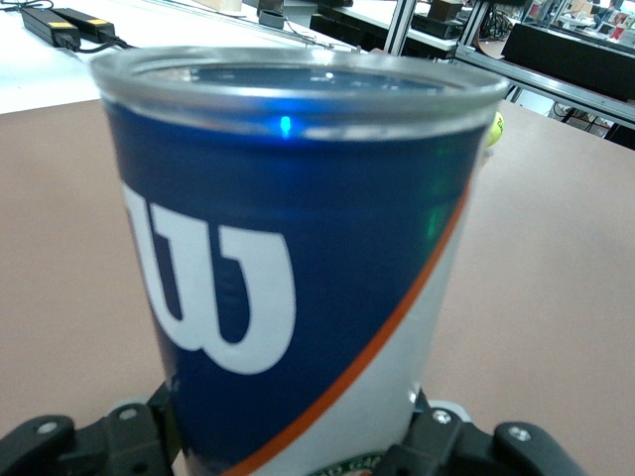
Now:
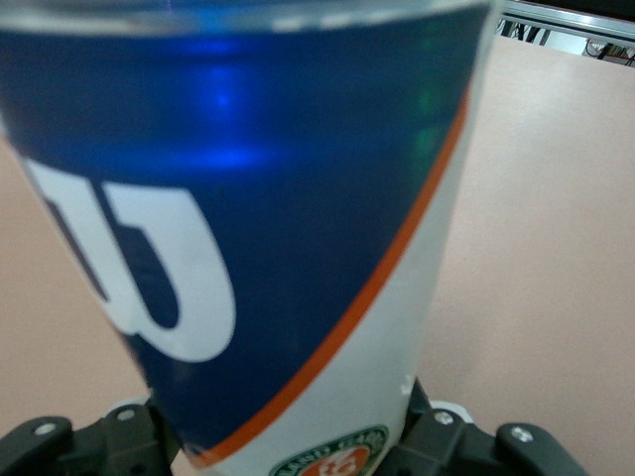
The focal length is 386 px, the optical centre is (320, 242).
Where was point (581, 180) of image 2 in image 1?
[552, 240]
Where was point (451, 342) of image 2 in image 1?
[434, 394]
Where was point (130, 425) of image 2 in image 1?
on the gripper
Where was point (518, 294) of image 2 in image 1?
[496, 348]
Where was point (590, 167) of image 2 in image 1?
[560, 227]
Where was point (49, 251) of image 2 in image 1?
[32, 270]
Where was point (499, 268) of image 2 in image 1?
[479, 321]
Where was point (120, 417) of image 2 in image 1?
on the gripper
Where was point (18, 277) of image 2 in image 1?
out of view
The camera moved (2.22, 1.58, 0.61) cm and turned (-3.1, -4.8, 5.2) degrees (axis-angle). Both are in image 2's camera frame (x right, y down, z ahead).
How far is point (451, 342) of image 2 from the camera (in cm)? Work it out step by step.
Same point in image 1: (434, 394)
Lens distortion: small
Without the rotation = (434, 394) rotated by (3.1, 4.8, -5.2) degrees = (480, 362)
Shift in x = 480 - 451 = 29 px
Pixels from centre = 480 - 320 = 160 px
Depth = (focal length * move right - pixels from centre * move ahead) / shift = (386 * 2.22 - 160 * 0.61) / 29 = (856.92 - 97.6) / 29 = 759.32 / 29 = 26.2 cm
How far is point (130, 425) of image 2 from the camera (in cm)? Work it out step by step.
Same point in image 1: it moves with the camera, so can't triangulate
Estimated depth: about 10.4 cm
